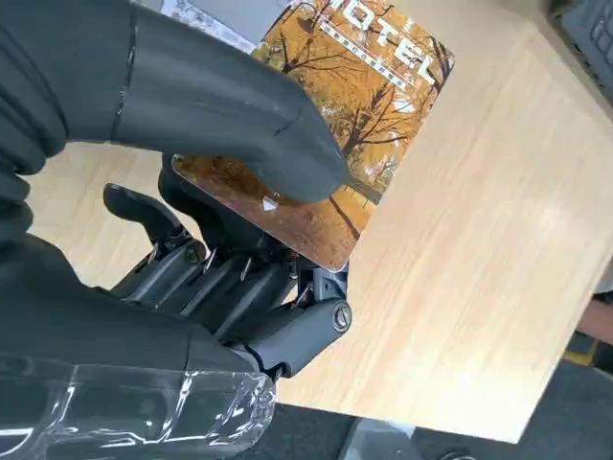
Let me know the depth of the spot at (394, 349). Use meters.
0.35m
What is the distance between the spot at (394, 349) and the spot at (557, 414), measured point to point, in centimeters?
233cm
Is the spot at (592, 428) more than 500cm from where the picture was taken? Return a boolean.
false
